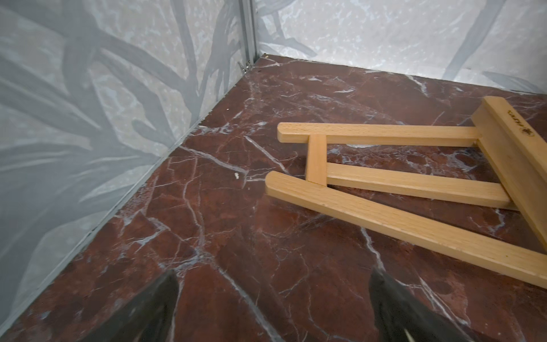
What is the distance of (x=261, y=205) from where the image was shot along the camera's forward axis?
199 millimetres

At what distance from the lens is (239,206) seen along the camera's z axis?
199mm

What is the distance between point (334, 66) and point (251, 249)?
0.338 metres

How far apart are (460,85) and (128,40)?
0.480 m

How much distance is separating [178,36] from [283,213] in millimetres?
287

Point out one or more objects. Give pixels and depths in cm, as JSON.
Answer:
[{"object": "small easel", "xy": [414, 183], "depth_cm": 18.8}]

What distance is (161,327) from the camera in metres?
0.083

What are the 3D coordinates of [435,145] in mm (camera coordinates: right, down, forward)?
(189, -27, 221)

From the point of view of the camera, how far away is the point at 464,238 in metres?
0.145

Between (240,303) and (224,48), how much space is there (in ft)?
1.319

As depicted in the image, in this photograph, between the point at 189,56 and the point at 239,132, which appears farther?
the point at 189,56

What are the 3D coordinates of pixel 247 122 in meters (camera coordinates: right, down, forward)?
(-0.035, -0.065, 0.278)

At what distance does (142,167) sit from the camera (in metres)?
0.284

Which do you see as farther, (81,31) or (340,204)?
(81,31)

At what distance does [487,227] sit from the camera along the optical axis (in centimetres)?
17.6

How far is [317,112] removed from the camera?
28.4 cm

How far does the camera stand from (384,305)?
81 mm

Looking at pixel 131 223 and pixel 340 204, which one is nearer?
pixel 340 204
